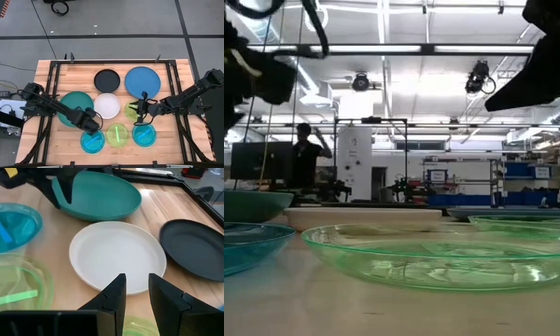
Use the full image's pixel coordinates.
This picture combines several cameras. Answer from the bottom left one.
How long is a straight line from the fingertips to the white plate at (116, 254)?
Right now, the white plate at (116, 254) is 20.7 cm from the gripper tips.
